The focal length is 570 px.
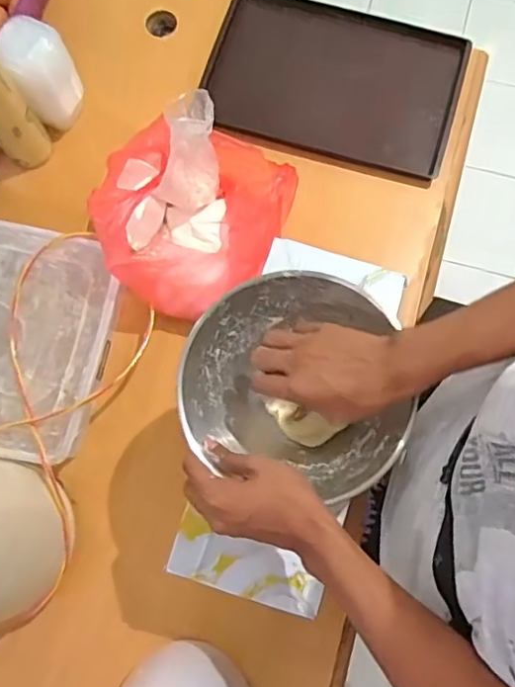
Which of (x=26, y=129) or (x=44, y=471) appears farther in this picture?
(x=26, y=129)

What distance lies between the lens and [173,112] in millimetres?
615

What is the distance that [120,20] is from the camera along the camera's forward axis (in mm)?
915

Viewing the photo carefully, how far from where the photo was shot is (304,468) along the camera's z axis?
0.581m

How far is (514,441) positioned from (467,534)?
75 millimetres

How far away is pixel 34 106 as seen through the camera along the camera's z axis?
799 millimetres

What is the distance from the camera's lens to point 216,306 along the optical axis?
555 mm

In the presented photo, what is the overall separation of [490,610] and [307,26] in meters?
0.876

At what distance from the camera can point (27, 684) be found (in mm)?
676

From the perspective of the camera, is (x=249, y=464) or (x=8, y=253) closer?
(x=249, y=464)

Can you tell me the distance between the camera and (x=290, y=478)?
1.616 feet

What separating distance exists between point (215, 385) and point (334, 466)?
0.479 feet

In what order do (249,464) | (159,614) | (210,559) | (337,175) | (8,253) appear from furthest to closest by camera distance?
(337,175) → (8,253) → (159,614) → (210,559) → (249,464)

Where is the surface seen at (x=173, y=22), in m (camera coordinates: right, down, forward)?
(-0.134, -0.519, 0.938)

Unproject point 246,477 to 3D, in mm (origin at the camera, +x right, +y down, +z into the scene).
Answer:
(-9, 115, 492)

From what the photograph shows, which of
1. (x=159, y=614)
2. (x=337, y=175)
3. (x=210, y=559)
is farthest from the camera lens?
(x=337, y=175)

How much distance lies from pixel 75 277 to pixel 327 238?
36.9 centimetres

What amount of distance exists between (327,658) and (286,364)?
37.9 centimetres

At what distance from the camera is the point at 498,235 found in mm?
1721

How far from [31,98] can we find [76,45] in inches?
6.26

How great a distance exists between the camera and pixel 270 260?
26.35 inches

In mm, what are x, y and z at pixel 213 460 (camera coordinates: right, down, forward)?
(-40, 106, 523)

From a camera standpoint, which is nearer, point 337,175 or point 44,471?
point 44,471
